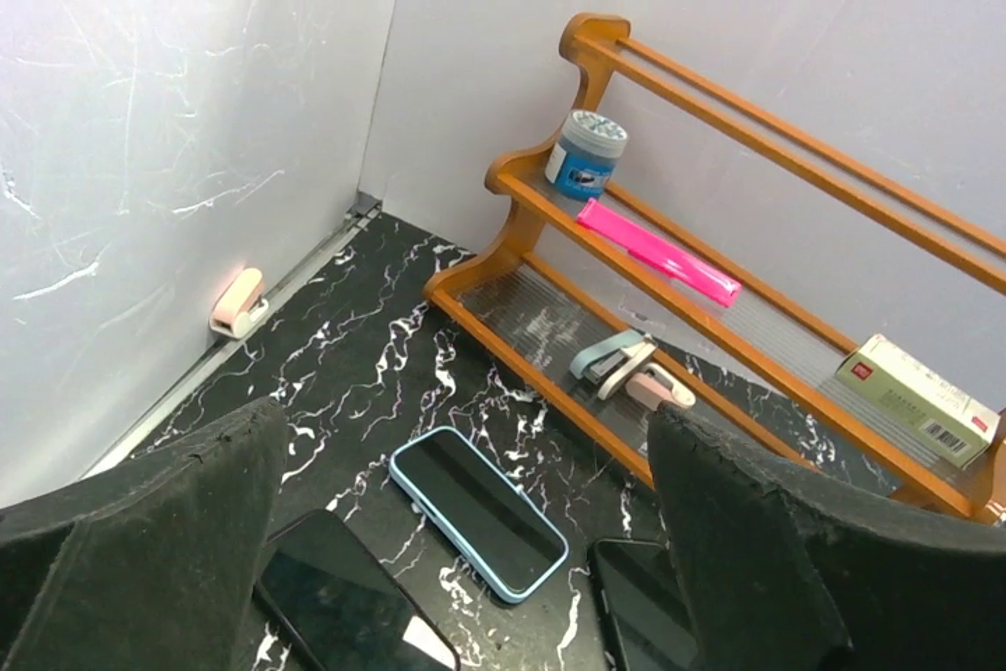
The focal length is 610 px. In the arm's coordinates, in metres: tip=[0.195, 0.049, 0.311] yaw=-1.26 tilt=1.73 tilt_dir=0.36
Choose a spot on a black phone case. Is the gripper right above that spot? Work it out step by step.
Black phone case: at (287, 530)
Going straight down, the gripper lands: below the picture
Error right in the picture: about -0.040 m
Error up in the picture: about 0.131 m
Picture right, in the arm's axes = (cos(yaw), sin(yaw)) = (cos(-1.26), sin(-1.26)) = (0.306, -0.952)
Picture up, in the arm's axes = (-sin(yaw), cos(yaw)) = (0.952, 0.306)
Move = error right * picture right + error up * picture up = -0.040 * (0.306, -0.952) + 0.131 * (0.952, 0.306) = (0.112, 0.078) m
Goal = tip + move = (0.195, 0.049) + (0.112, 0.078) = (0.307, 0.127) m
Length of the move = sqrt(0.112^2 + 0.078^2) = 0.136 m
Lined up (within 0.02 m)? 0.136 >= 0.02, so no
